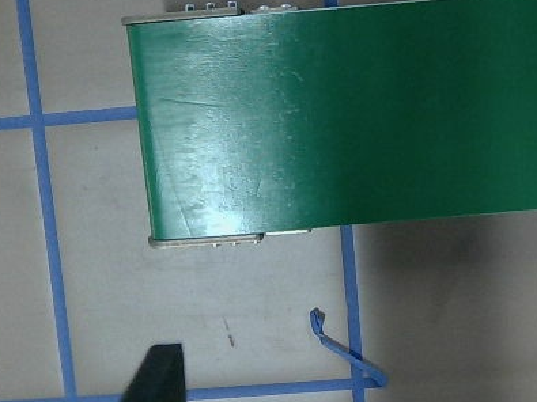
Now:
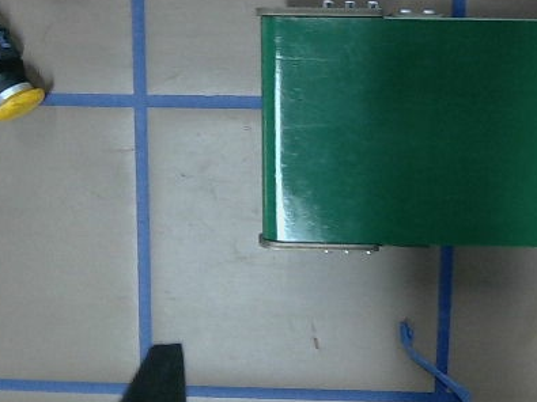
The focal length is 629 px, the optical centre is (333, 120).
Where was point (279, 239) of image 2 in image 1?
[165, 238]
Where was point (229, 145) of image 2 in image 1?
[126, 155]
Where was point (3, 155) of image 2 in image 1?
out of view
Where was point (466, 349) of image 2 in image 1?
[379, 333]
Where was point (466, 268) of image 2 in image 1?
[369, 252]
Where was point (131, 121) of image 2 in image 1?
[30, 141]
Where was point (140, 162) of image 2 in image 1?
[43, 179]
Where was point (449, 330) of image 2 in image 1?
[360, 315]
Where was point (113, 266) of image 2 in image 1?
[28, 284]
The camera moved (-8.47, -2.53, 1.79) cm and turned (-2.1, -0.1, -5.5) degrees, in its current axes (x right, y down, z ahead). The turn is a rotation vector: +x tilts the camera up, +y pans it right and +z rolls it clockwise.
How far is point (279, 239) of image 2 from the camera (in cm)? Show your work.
Same point in image 1: (165, 238)
Lens distortion: small
With the camera's turn undone = (165, 238) rotated by (2.1, 0.1, 5.5) degrees = (158, 198)
Shift in x = 158 - 279 = -121 px
Pixels from centre = 158 - 333 = -175 px
Depth = (focal length · move right - pixels from centre · move ahead) / shift = (629 · (-8.47) - (-175) · 1.79) / (-121) = (-5327.63 - (-313.25)) / (-121) = -5014.38 / (-121) = 41.4 cm
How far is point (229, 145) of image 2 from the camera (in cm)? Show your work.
Same point in image 1: (126, 155)
Lens distortion: small
With the camera's turn undone = (126, 155) rotated by (2.1, 0.1, 5.5) degrees = (126, 112)
Shift in x = 126 - 229 = -103 px
Pixels from centre = 126 - 333 = -207 px
Depth = (focal length · move right - pixels from centre · move ahead) / shift = (629 · (-8.47) - (-207) · 1.79) / (-103) = (-5327.63 - (-370.53)) / (-103) = -4957.1 / (-103) = 48.1 cm
